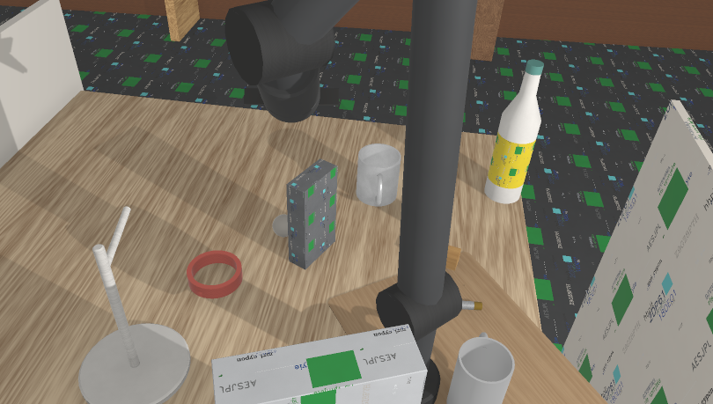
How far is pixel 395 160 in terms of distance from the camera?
120.3 centimetres

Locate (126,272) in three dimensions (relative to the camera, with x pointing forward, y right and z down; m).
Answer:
(1.027, -0.402, 0.123)

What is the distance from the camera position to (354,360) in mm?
568

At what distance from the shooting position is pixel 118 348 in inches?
34.89

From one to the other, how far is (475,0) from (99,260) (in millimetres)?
532

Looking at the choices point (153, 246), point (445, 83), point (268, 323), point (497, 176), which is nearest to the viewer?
point (445, 83)

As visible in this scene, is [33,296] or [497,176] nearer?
[33,296]

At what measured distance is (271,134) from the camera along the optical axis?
4.562 ft

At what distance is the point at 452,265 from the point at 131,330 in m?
0.549

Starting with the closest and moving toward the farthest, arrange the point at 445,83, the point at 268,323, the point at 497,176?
the point at 445,83
the point at 268,323
the point at 497,176

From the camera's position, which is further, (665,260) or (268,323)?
(665,260)

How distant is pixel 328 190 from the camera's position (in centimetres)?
100.8

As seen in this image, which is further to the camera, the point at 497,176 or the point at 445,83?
the point at 497,176

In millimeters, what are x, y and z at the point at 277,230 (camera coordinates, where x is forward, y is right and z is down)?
(1091, -146, 52)

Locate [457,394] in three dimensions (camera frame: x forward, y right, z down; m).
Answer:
(0.802, 0.138, 0.264)

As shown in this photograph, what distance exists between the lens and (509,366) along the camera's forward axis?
2.599ft

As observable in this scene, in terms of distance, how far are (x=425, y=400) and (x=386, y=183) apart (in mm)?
471

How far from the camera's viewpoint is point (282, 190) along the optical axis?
48.26 inches

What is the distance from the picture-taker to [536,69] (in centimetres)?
105.8

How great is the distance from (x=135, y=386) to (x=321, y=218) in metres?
0.393

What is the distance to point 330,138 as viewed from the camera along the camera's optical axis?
1388mm

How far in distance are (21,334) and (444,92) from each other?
30.33 inches

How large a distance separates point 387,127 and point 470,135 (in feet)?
0.667
